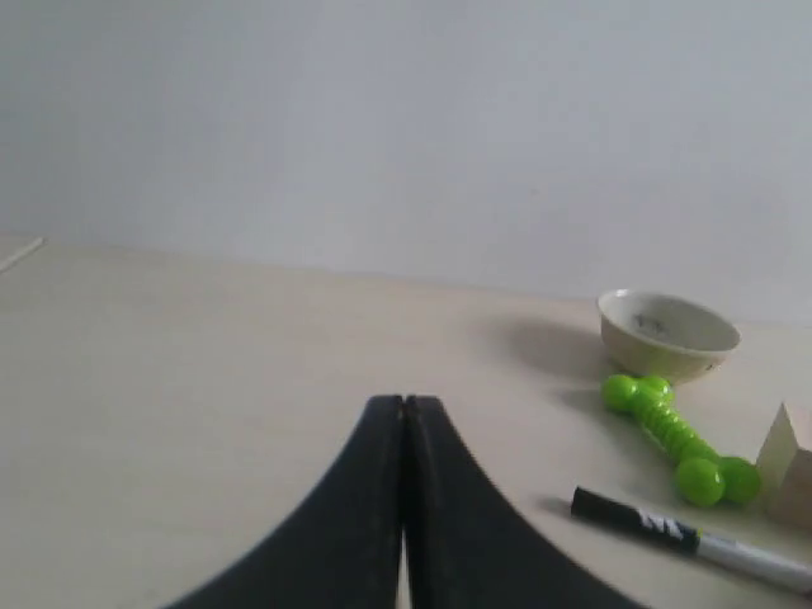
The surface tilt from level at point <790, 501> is 89°.
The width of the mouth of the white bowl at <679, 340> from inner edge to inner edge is 121 mm.
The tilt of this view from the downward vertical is 64°.
